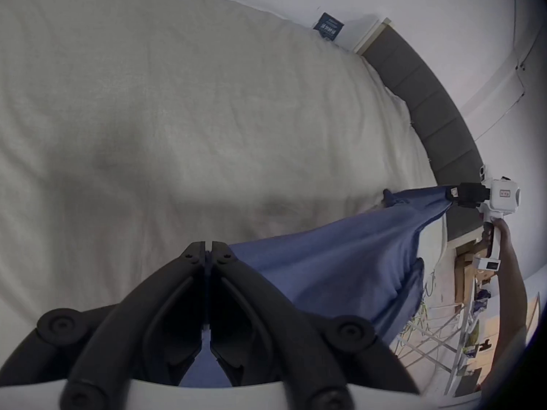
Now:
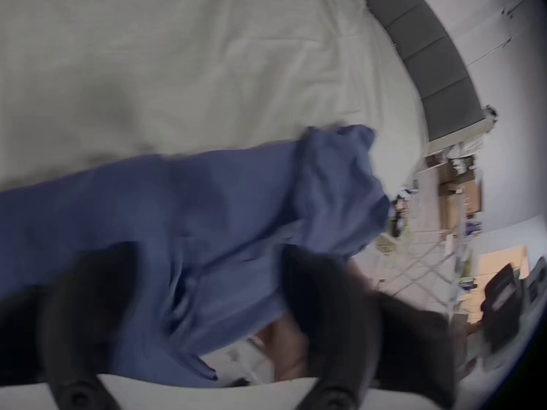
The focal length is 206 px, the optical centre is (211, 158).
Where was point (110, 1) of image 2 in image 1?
[277, 189]
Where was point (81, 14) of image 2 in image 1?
[260, 203]
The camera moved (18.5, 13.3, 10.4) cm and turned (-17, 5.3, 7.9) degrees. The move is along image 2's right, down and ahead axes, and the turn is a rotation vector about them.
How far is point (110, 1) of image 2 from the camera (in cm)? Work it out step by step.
Match in image 1: (277, 189)
Lens distortion: too large to triangulate
Estimated depth: about 17.8 cm
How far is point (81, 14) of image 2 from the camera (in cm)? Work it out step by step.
Match in image 1: (260, 203)
Lens distortion: too large to triangulate
Estimated depth: about 16.2 cm
